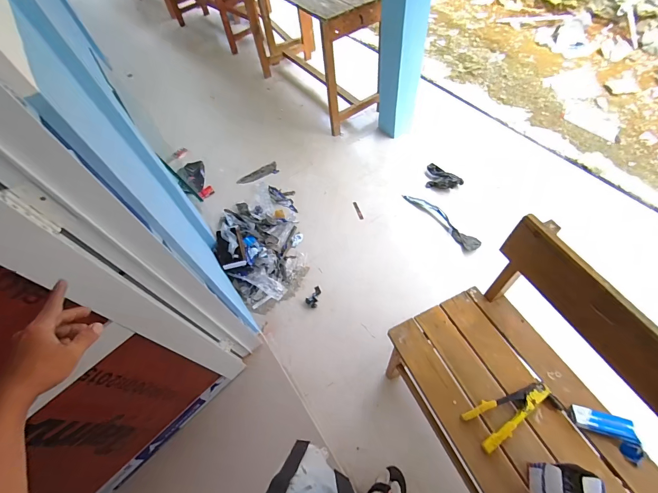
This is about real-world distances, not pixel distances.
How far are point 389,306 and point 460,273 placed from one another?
37.9cm

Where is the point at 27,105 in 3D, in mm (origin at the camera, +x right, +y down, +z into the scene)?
(-439, -206, 465)

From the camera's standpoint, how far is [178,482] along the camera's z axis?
1.197 metres

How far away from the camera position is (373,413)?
1.279 m

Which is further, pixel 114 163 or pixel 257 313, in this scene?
pixel 257 313

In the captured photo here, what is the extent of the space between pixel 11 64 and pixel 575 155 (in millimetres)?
2648

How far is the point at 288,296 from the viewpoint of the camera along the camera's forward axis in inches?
61.99

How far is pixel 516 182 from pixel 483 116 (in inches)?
34.22

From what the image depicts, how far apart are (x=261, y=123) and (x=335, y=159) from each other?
0.669 meters

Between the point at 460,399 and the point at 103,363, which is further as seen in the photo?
the point at 460,399

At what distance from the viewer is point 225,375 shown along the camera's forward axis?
4.378ft

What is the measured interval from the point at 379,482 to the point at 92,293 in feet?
3.590

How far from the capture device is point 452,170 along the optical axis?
188.4 cm

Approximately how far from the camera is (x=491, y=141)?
7.540 feet

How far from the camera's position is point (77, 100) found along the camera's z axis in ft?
2.944

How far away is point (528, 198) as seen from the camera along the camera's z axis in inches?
69.39

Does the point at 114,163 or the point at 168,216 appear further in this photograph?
the point at 168,216

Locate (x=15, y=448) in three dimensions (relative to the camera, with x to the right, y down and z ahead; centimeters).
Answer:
(-34.1, 22.0, 34.7)

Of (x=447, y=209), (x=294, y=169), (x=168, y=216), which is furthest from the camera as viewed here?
(x=294, y=169)

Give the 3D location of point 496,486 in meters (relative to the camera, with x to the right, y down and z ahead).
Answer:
(0.413, 0.592, 0.787)

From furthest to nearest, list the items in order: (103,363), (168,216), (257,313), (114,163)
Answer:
(257,313), (168,216), (114,163), (103,363)

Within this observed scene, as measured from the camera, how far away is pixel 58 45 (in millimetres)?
862

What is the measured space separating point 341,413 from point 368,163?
1.456 meters
